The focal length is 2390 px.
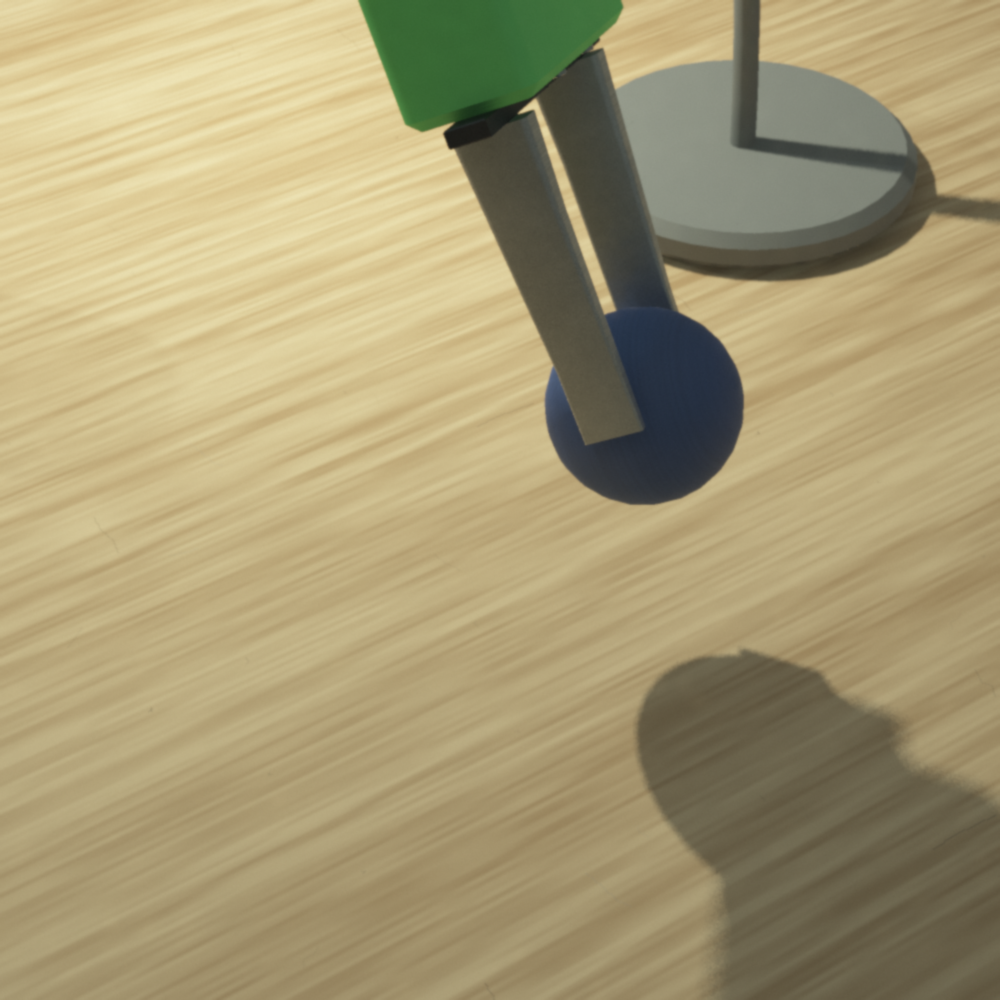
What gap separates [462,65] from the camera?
0.710 metres

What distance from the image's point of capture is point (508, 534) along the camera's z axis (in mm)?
882

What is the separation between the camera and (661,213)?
3.316 feet

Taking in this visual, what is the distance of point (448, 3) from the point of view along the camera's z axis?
2.310ft

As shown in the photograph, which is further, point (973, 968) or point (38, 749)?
point (38, 749)

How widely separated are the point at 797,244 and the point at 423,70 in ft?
1.055

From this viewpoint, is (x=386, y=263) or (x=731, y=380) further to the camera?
(x=386, y=263)

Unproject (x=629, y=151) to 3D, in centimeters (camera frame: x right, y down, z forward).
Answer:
(4.4, -11.8, 81.0)

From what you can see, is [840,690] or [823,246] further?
[823,246]

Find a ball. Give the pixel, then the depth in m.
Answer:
[671, 407], 0.768 m

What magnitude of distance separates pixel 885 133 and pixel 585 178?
286mm

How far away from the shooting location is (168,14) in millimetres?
1185

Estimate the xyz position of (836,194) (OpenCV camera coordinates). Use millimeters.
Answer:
(144, -131, 1020)

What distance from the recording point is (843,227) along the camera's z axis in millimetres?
1006

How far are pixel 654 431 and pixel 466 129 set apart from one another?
12.1 centimetres

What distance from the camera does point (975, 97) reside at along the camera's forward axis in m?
1.114

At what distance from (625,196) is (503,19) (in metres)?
0.123

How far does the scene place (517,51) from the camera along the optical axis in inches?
27.78
